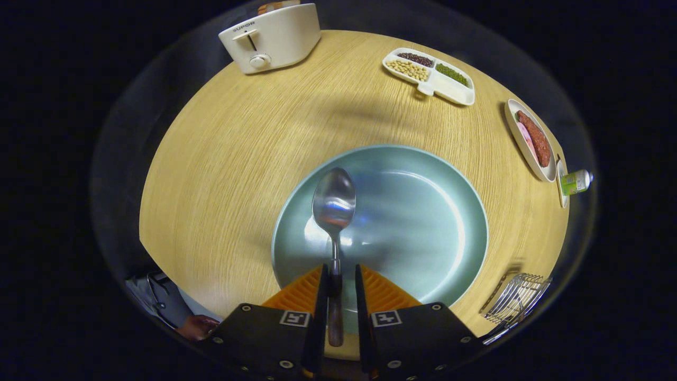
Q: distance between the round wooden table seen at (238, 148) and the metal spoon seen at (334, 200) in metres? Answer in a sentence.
My estimate is 0.150 metres.
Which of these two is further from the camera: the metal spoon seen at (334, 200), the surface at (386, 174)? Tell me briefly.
The surface at (386, 174), by depth.
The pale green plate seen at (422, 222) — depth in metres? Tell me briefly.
Close to 0.158 metres.
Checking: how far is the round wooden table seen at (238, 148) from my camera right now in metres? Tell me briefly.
Looks like 0.181 metres.
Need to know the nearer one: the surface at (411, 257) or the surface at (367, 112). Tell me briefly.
The surface at (411, 257), I think.
